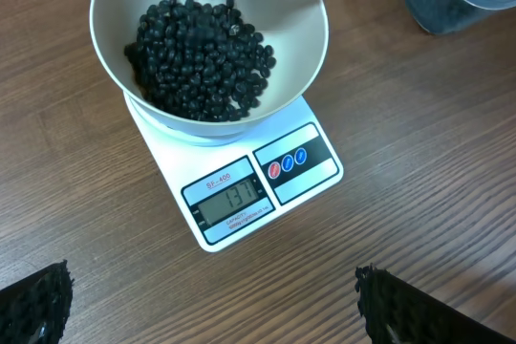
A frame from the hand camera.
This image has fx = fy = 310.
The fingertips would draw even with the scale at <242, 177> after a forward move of 176 millimeters.
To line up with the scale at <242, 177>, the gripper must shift right.
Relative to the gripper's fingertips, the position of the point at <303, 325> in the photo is lower.
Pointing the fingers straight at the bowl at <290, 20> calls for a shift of 58 millimeters to the right and 73 millimeters up.
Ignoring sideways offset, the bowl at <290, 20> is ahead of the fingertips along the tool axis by 222 millimeters.
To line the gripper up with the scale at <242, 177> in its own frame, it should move 18 millimeters to the right and 53 millimeters down.
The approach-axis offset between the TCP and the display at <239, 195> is 166 millimeters.
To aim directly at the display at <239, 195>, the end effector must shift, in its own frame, down.
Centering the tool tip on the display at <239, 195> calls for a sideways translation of 15 millimeters to the right.
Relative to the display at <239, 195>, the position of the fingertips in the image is lower.
